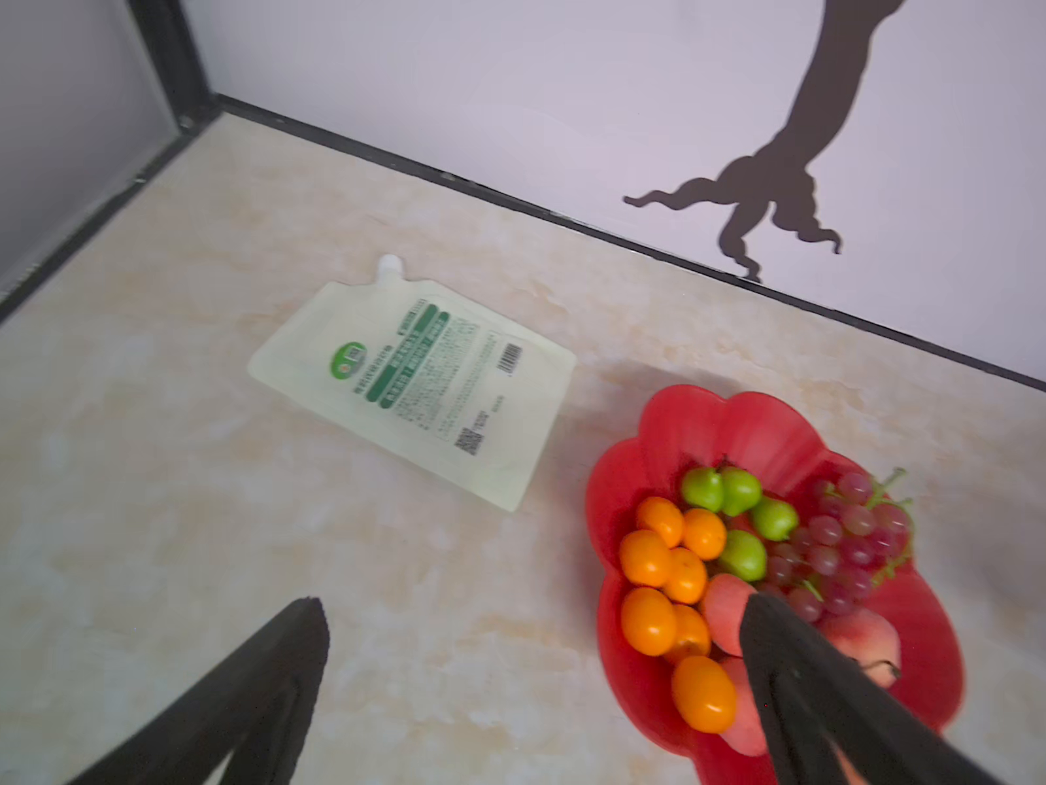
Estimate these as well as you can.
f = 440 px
Question: Someone wants to drag the red fruit bowl at x=695, y=426 to the green label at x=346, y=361. Do they drag it right or left in the picture?
Answer: Left

Question: In terms of the image's left and right, which way does the orange at x=703, y=693 go to reach the green label?
Answer: Left

Question: In this photo, which way must the red fruit bowl at x=695, y=426 travel vertically to reach the orange at x=703, y=693: up or down?
Answer: Down

Question: If the red fruit bowl at x=695, y=426 stays put, does the orange at x=703, y=693 need a nudge closer to the camera or farther from the camera to meet it?
Answer: Farther

Question: Is the orange at x=703, y=693 too wide to fit between the fingers when they open to 0.9 inches? Reply YES or NO.
Answer: YES

Question: Relative to the photo, should the orange at x=703, y=693 be pushed down or up so it arrives at the green label?
Answer: Up

